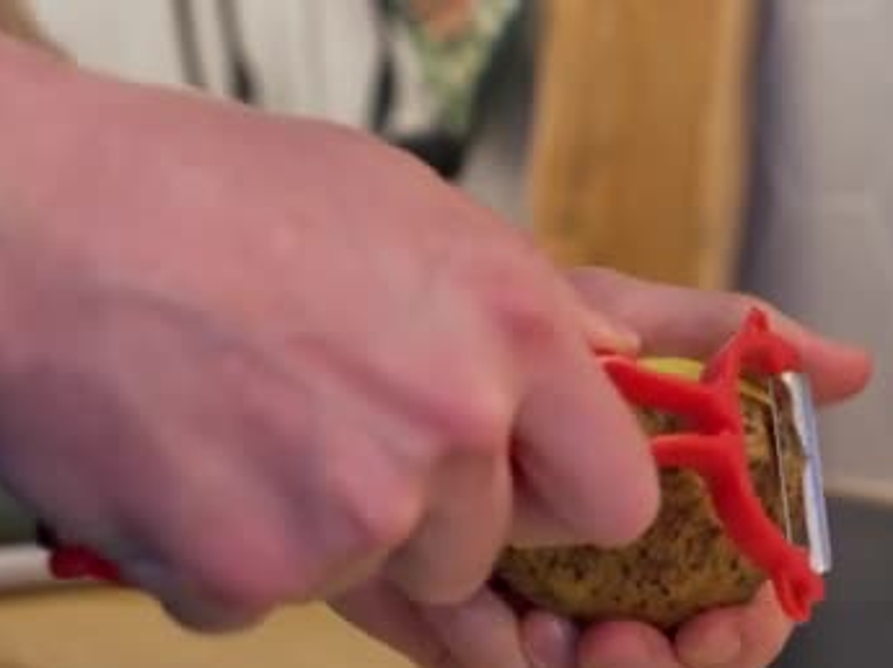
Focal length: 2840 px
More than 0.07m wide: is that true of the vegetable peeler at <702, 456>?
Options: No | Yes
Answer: No
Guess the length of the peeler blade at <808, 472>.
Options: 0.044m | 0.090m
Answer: 0.044m
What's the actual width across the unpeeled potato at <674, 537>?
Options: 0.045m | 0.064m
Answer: 0.064m
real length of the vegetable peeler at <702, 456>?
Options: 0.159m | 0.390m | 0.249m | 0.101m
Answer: 0.159m
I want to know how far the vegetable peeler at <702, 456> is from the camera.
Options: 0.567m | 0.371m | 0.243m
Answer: 0.567m
